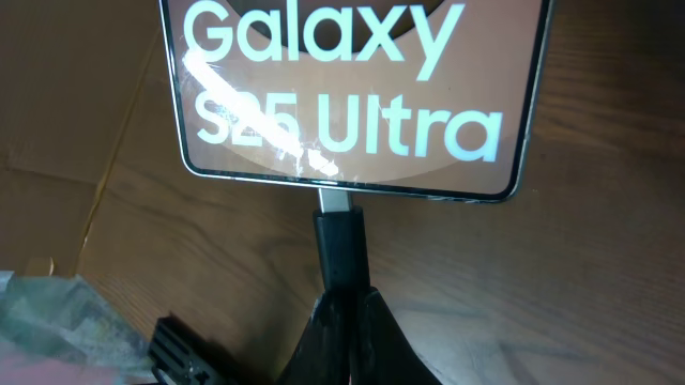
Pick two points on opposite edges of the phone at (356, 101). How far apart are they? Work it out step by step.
Actual span ≈ 8.4 cm
Edges: (173, 101), (534, 101)
Span in the image = 534 − 173 = 361 px
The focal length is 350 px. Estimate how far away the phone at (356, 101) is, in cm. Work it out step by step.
Depth = focal length × actual span / span in the image = 350 × 8.4 / 361 = 8.1 cm
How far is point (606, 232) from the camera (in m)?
0.297
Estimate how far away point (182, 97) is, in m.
0.087
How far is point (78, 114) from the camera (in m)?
0.708
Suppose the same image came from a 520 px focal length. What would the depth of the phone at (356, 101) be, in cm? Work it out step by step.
Depth = focal length × actual span / span in the image = 520 × 8.4 / 361 = 12.1 cm
